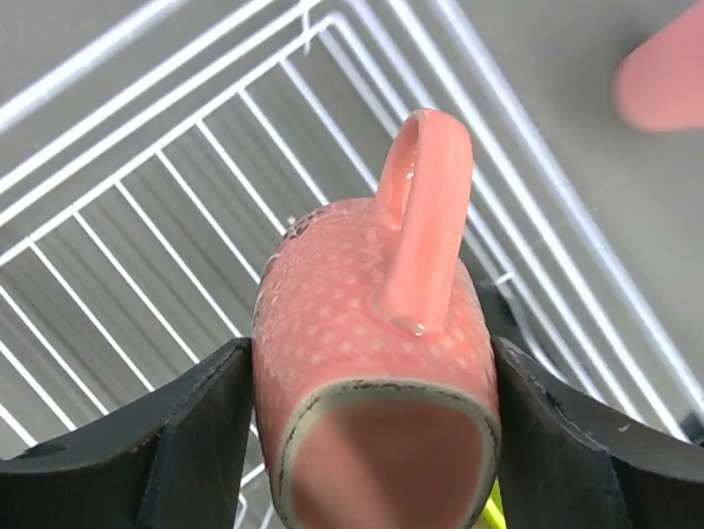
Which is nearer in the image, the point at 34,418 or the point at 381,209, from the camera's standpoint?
the point at 381,209

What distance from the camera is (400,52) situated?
1.130ft

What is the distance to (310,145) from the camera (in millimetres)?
339

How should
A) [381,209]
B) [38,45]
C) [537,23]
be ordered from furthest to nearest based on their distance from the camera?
[537,23] > [38,45] > [381,209]

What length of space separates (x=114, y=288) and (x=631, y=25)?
38.8cm

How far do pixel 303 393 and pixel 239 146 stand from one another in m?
0.260

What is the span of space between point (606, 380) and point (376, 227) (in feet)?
1.021

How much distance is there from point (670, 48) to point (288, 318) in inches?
12.24

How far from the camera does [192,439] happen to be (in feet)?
0.311

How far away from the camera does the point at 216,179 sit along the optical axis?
0.332m

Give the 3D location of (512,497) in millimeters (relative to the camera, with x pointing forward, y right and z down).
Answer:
(113, 35, 51)

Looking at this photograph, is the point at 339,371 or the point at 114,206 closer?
the point at 339,371

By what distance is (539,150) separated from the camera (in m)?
0.361

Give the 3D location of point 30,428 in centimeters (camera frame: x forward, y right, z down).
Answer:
(32.5, -19.9, 10.1)

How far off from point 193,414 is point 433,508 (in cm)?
5.4

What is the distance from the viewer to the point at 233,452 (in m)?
0.120

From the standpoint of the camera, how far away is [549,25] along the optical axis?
35.7 cm

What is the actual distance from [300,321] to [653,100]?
325 millimetres

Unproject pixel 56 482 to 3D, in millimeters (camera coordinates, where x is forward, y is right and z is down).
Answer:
(56, -32, 23)

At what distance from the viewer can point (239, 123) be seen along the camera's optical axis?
1.091ft

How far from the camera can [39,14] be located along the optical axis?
31.5cm

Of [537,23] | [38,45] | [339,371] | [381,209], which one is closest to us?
[339,371]

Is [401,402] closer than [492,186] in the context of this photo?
Yes
